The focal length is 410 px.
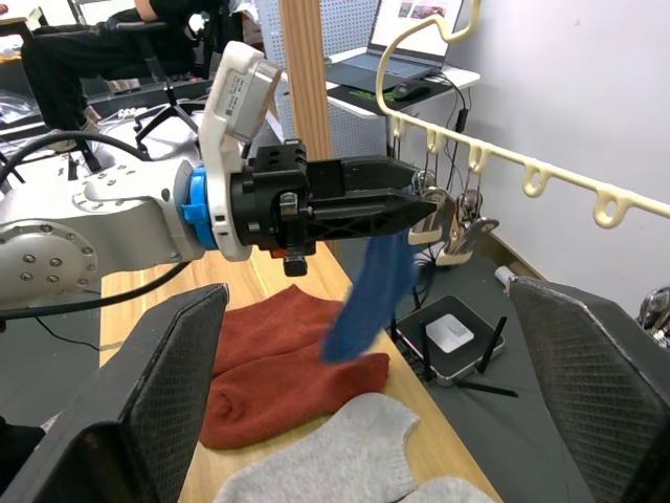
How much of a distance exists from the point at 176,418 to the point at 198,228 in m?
0.17

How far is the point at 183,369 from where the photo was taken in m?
0.08

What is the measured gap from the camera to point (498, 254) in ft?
4.42

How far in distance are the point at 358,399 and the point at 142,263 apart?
0.727ft

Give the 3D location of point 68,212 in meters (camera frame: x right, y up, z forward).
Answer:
(-0.134, 0.019, 0.204)

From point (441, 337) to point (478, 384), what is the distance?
0.526 feet

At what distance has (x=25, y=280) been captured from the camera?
210mm

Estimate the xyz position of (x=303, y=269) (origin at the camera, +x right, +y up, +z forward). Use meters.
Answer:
(-0.018, -0.011, 0.228)

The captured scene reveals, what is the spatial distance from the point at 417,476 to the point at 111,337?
341 mm

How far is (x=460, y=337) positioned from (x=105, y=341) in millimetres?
907

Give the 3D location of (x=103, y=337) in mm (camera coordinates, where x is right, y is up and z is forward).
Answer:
(-252, -96, 442)

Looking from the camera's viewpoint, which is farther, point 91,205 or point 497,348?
point 497,348

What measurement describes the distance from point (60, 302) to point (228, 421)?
0.17 m

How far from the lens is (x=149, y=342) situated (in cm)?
7.2

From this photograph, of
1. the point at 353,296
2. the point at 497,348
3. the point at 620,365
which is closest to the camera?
the point at 620,365

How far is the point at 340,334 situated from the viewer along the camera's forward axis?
308 mm

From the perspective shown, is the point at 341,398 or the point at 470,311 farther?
the point at 470,311

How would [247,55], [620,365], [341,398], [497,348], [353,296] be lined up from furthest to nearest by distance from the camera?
[497,348]
[341,398]
[353,296]
[247,55]
[620,365]

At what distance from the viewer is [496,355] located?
1.10 meters

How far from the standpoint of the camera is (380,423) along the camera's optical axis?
342mm

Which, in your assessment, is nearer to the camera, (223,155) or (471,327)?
(223,155)

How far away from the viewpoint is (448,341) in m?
1.11

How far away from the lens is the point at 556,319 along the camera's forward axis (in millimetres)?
85
